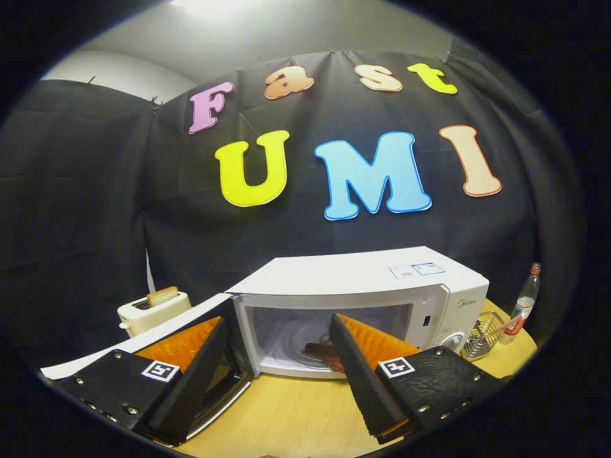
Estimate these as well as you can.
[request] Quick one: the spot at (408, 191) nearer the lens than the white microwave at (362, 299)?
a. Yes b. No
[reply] b. No
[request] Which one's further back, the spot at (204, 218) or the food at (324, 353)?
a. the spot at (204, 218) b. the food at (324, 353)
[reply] a. the spot at (204, 218)
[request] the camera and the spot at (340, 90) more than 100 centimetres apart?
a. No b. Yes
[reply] a. No
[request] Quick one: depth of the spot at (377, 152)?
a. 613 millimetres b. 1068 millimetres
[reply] a. 613 millimetres
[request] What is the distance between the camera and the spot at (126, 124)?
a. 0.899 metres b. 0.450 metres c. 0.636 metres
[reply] c. 0.636 metres
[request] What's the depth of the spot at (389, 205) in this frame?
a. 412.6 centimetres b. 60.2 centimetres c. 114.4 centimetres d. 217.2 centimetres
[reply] b. 60.2 centimetres
